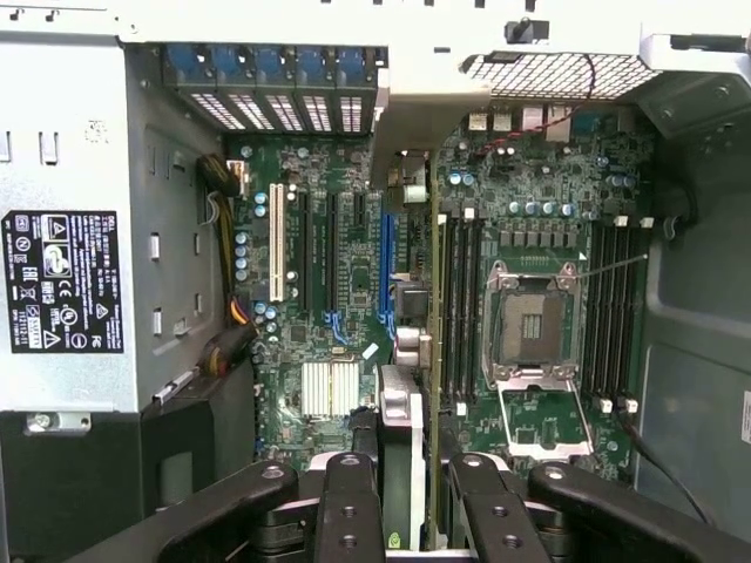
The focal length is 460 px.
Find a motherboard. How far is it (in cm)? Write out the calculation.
Location: (546, 208)
Endpoints: (234, 282), (643, 294)
Apparent size = √((643 - 234)² + (294 - 282)²) = 409 px
True size ≈ 31.9 cm
Distance = focal length × true size / apparent size = 460 × 31.9 / 409 = 35.9 cm
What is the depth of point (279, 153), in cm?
34.3
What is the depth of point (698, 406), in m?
0.310
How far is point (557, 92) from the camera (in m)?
0.298
